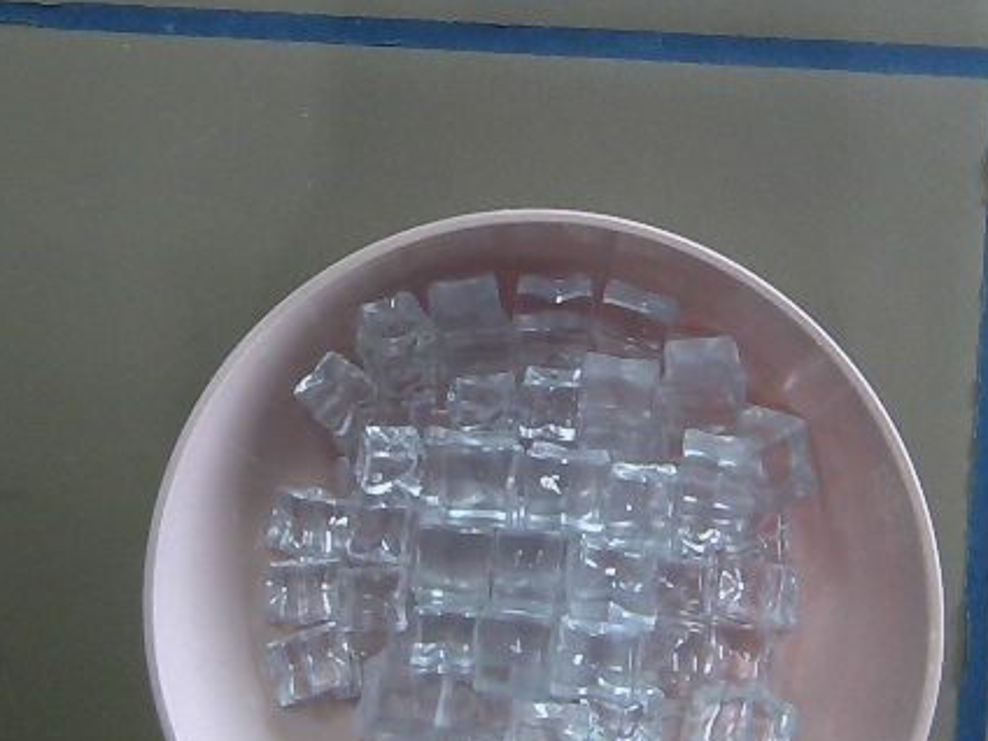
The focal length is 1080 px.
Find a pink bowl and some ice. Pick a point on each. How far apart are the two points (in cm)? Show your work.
Pink bowl: at (863, 660), depth ≈ 29.9 cm
Ice: at (308, 665), depth ≈ 32.6 cm
Gap in the image plane ≈ 15.9 cm
Depth gap = 32.6 - 29.9 = 2.7 cm
Total distance = sqrt(gap in the image plane^2 + depth gap^2) = sqrt(15.9^2 + 2.7^2) = 16.1 cm
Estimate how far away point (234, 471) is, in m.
0.309
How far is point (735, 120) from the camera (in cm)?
36.9
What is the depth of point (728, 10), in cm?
37.0
